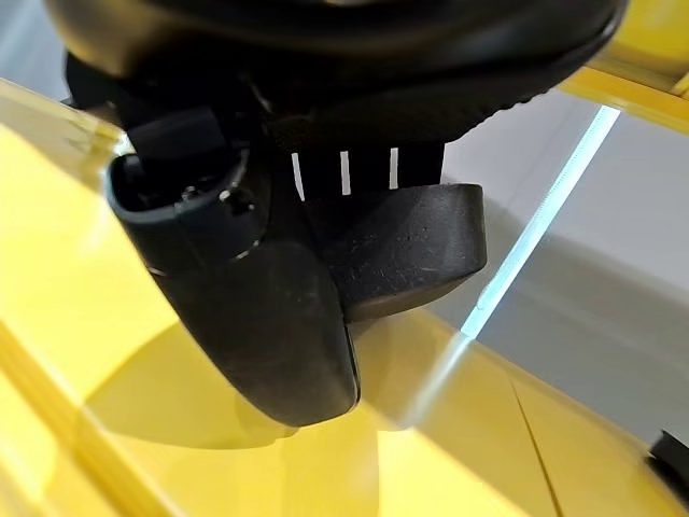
Q: Depth of the spot at (329, 290) from the viewer?
[A] 72 millimeters
[B] 42 millimeters
A: [A] 72 millimeters
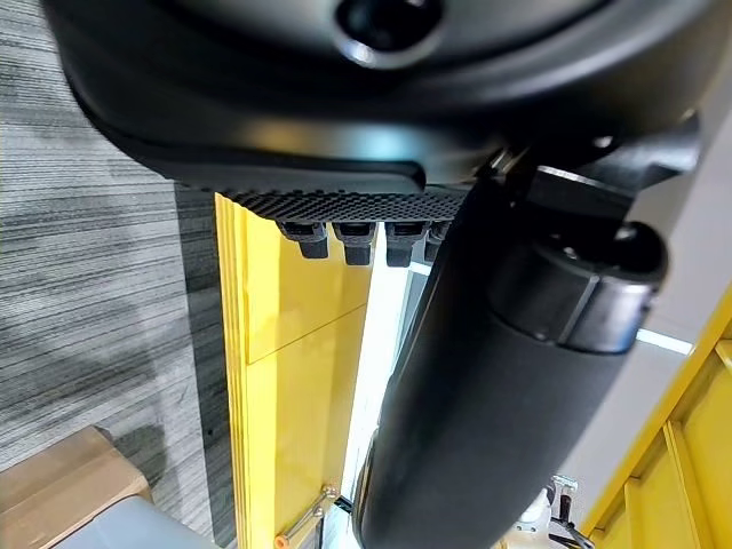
Q: Depth of the spot at (532, 440) from the viewer?
[A] 64 millimeters
[B] 31 millimeters
A: [A] 64 millimeters
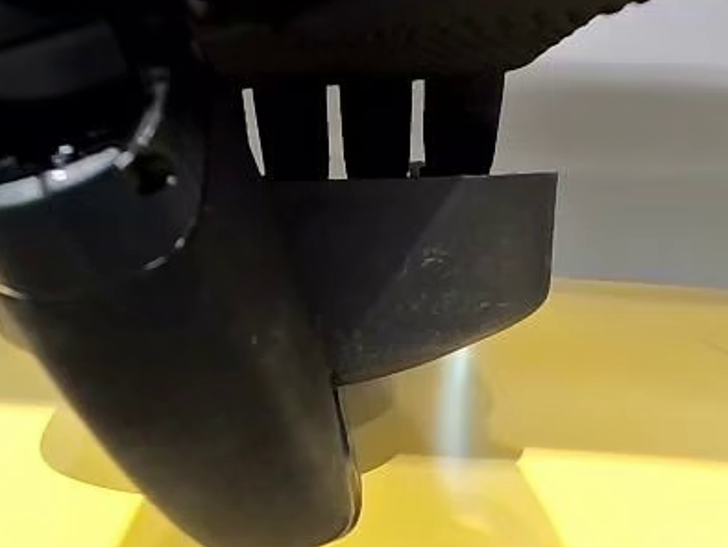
Q: Depth of the spot at (261, 32) from the viewer?
[A] 108 millimeters
[B] 61 millimeters
A: [B] 61 millimeters
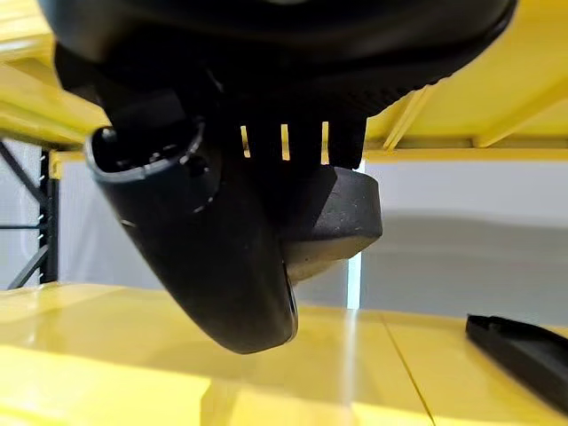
Q: Depth of the spot at (390, 66) from the viewer?
[A] 31 millimeters
[B] 51 millimeters
A: [B] 51 millimeters
